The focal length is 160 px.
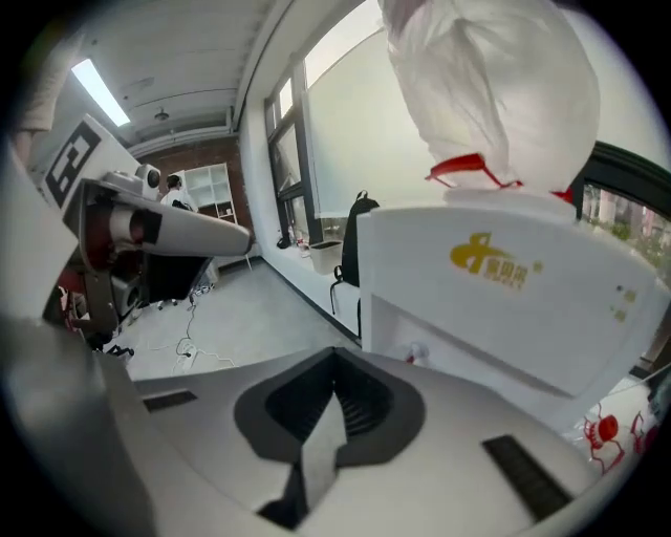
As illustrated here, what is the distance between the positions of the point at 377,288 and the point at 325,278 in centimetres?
94.7

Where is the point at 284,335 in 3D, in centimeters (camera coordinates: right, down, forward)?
(-41.4, 51.5, 115.2)

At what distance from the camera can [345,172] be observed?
1.083m

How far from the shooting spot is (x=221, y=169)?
2126 millimetres

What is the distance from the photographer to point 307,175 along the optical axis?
4.455ft

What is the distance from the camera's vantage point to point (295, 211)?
6.589 feet

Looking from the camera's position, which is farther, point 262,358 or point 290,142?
point 290,142

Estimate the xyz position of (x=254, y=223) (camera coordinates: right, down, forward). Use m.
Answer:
(-1.587, -0.865, 2.752)

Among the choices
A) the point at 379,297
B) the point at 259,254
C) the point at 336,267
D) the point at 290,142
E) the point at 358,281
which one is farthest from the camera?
the point at 259,254

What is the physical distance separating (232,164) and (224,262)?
1.915 metres

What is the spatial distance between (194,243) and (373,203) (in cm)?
79.1

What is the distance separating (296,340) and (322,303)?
1.138ft

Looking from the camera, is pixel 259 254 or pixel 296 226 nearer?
pixel 296 226

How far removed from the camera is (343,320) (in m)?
1.069

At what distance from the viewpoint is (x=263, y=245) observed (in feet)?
8.430

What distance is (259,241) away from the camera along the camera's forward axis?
281.6cm

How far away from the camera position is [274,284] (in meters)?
1.994
